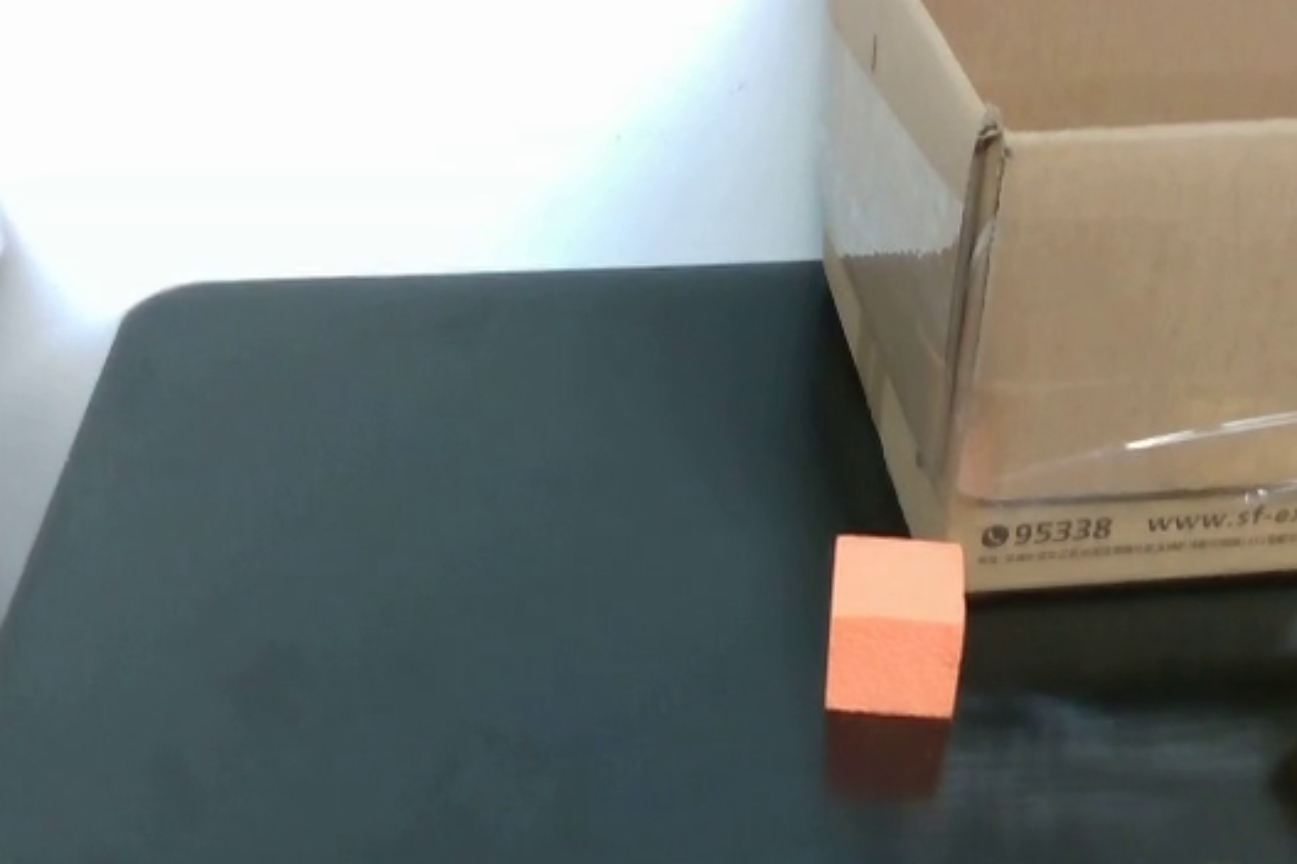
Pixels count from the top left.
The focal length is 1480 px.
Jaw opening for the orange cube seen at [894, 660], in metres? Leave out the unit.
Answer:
0.04
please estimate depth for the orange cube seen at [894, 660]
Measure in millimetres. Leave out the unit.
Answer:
418
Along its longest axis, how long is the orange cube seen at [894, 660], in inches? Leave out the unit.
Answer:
3
